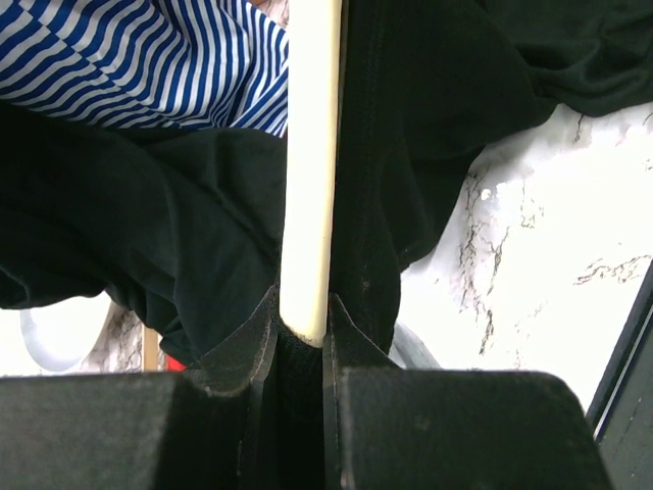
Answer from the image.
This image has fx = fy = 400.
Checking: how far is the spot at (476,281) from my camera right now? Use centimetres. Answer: About 27.3 centimetres from the camera.
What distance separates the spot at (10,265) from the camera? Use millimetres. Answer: The depth is 210 millimetres.
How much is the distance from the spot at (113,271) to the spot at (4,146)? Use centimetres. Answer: About 10.6 centimetres.
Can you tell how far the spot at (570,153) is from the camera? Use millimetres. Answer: 254 millimetres.
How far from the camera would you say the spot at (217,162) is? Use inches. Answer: The camera is 11.1 inches from the spot at (217,162).
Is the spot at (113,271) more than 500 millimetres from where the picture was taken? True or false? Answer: False
